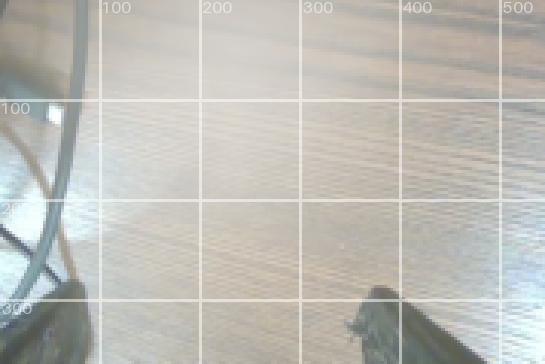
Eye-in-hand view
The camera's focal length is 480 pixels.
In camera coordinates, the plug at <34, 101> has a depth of 6.9 in.
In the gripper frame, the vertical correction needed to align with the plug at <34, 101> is 0.3 in up.
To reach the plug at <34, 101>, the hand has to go left.
